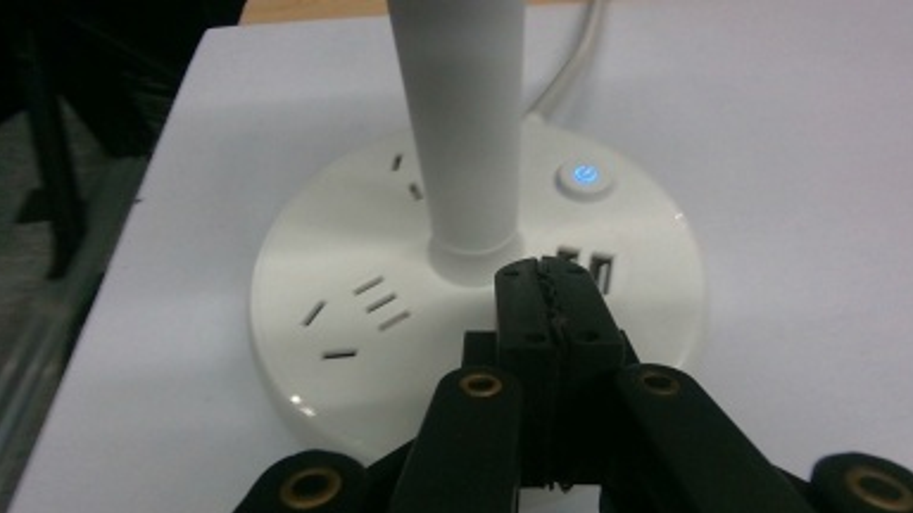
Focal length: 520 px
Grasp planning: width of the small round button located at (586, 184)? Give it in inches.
roughly 0.6 inches
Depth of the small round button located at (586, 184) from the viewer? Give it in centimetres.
roughly 14.6 centimetres
